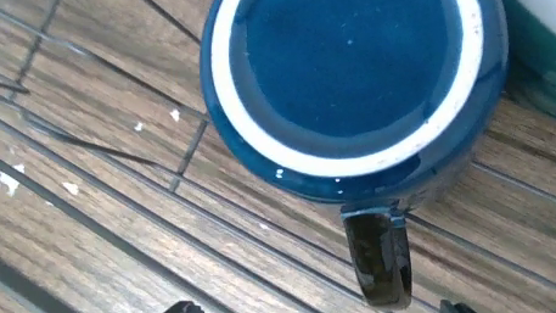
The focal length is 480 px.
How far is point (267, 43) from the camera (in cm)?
12.6
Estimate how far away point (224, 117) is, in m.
0.126
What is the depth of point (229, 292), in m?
0.237
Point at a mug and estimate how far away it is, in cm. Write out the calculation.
Position in the image: (355, 46)
Opposite edges: (205, 25), (473, 143)
Size in pixels = √((473 − 205)² + (143 − 25)²) = 293 px
Actual size ≈ 7.8 cm
Depth = focal length × actual size ÷ size in pixels = 480 × 7.8 ÷ 293 = 12.8 cm
